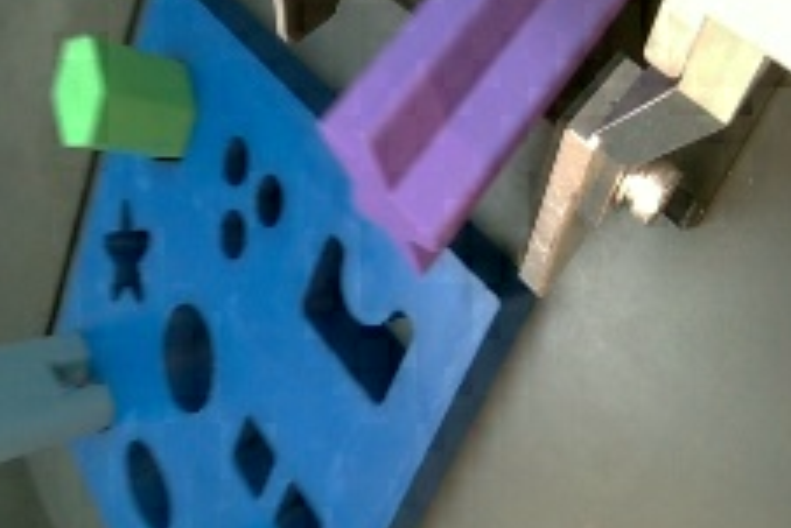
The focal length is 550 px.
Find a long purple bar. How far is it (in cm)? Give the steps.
Position in the image: (421, 134)
Opposite edges: (405, 30), (529, 121)
Size in pixels = sqrt((529 - 405)**2 + (121 - 30)**2) = 154 px
True size ~ 4.1 cm
Distance = focal length * true size / size in pixels = 550 * 4.1 / 154 = 14.6 cm
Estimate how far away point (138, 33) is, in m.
0.39
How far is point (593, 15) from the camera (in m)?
0.15
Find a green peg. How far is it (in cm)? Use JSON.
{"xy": [106, 96], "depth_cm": 23.8}
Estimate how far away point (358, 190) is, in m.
0.15
